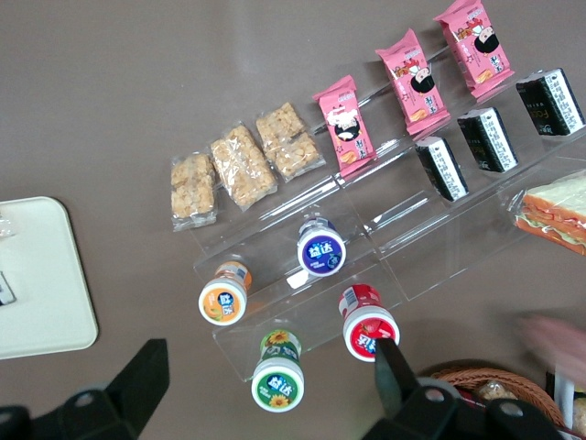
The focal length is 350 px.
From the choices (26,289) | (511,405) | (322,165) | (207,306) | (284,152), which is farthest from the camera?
(26,289)

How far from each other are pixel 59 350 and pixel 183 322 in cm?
23.0

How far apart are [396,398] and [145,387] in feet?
0.267

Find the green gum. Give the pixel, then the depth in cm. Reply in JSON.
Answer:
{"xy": [277, 383], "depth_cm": 36.4}

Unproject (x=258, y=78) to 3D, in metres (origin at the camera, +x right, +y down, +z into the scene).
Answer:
(-0.057, -0.211, 0.523)

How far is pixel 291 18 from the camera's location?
0.507 metres

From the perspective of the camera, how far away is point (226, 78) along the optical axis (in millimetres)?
524

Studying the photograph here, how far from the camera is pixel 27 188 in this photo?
55.9 centimetres

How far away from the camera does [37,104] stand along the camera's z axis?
0.534m

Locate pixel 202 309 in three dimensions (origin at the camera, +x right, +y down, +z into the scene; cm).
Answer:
(-11.0, 10.4, 41.3)

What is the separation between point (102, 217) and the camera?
0.567 m

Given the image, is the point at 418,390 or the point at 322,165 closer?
the point at 418,390

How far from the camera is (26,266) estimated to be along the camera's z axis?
1.913ft

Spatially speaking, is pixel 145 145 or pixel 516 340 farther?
pixel 516 340

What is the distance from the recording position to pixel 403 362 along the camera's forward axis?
0.115m

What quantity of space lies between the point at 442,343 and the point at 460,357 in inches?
1.65

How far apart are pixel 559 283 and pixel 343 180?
15.91 inches

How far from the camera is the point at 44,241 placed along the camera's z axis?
574 mm
